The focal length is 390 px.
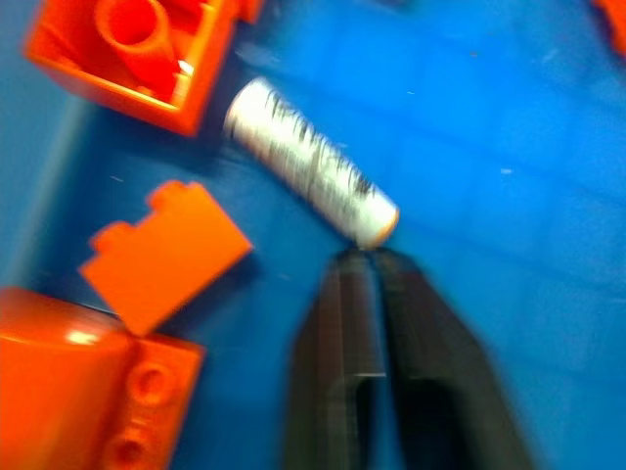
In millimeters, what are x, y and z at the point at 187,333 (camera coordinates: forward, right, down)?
(95, -30, 24)

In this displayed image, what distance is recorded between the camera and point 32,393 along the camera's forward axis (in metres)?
0.07

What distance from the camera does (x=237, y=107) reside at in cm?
9.4

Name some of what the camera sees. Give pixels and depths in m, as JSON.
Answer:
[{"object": "orange block", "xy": [147, 58], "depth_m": 0.081}, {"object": "battery", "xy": [309, 177], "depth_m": 0.095}]

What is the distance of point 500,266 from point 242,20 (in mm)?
99

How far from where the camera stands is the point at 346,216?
0.10 metres

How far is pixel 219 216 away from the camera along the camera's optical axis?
0.286 ft

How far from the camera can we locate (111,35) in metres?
0.08

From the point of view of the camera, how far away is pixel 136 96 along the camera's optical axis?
0.08 metres

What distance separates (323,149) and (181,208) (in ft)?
0.12

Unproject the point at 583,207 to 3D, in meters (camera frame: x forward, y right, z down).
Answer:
(0.116, 0.084, -0.008)

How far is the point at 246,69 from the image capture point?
0.333ft

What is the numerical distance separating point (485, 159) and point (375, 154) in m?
0.03

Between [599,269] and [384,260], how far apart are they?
76 mm

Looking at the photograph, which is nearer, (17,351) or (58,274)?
(17,351)

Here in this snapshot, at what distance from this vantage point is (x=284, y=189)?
0.10 m

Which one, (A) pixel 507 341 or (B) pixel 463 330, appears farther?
(A) pixel 507 341
